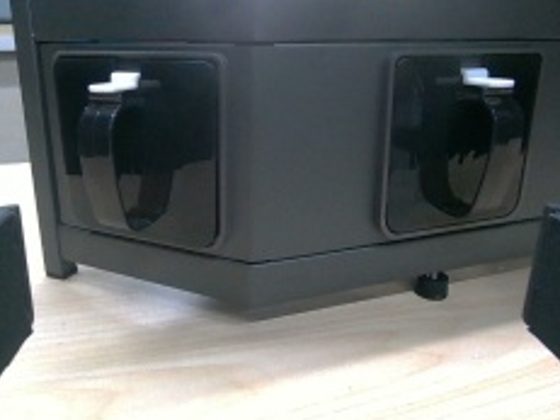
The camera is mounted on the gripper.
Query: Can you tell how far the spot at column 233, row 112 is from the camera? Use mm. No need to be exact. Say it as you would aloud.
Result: One hundred eighty-two millimetres
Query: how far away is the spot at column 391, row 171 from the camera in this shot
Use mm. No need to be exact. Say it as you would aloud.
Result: Two hundred fifteen millimetres
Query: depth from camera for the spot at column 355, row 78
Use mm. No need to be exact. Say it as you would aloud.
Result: One hundred ninety-seven millimetres
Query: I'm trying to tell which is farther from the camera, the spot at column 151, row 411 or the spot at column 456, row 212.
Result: The spot at column 456, row 212
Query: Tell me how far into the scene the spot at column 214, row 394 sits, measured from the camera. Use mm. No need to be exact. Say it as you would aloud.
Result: One hundred seventy-two millimetres
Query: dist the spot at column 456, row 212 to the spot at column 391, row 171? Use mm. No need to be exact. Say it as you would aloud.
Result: Thirty-four millimetres
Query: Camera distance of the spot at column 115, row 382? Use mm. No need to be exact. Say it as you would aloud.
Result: One hundred seventy-six millimetres
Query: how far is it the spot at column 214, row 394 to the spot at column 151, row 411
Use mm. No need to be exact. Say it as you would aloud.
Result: Twenty-one millimetres
